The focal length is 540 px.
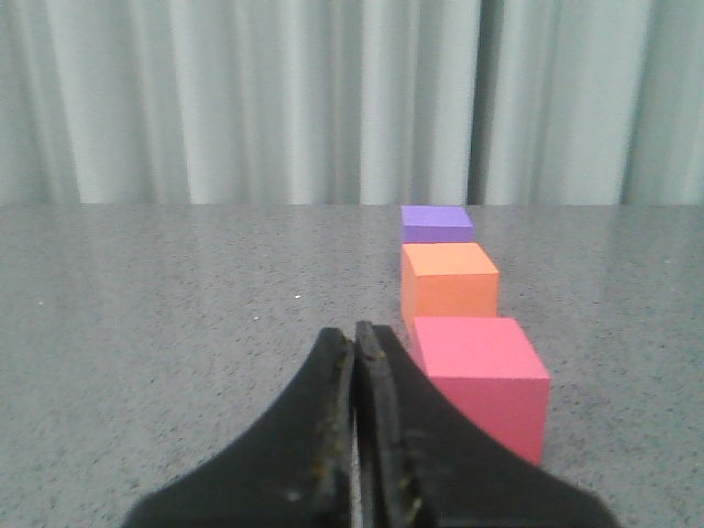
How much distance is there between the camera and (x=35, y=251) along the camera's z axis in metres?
0.569

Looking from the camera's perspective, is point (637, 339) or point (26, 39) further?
point (26, 39)

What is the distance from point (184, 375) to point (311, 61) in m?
0.443

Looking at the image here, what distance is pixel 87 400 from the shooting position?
33.9cm

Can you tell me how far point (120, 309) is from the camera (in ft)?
1.481

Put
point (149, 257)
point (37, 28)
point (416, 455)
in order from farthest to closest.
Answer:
point (37, 28), point (149, 257), point (416, 455)

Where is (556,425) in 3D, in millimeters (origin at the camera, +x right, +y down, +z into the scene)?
(120, 110, 322)

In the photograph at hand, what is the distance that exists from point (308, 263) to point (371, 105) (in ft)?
0.827

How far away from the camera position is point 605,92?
699 mm

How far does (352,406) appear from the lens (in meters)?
0.105

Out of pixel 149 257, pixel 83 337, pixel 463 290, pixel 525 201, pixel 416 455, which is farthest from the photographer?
pixel 525 201

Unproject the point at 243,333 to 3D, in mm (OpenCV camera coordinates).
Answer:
(-84, 73, 415)

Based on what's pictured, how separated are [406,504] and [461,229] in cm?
42.0

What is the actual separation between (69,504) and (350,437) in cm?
24.0

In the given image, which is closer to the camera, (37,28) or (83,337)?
(83,337)

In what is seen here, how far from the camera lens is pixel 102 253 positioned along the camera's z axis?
563 millimetres

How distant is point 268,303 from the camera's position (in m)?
0.464

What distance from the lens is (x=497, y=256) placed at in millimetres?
564

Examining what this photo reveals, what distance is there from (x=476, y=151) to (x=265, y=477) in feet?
2.349

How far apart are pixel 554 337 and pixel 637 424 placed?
0.100m

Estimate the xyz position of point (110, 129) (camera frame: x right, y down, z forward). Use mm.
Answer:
(-311, -141, 696)

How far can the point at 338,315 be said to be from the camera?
44.4 cm

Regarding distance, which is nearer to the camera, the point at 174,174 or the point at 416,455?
the point at 416,455
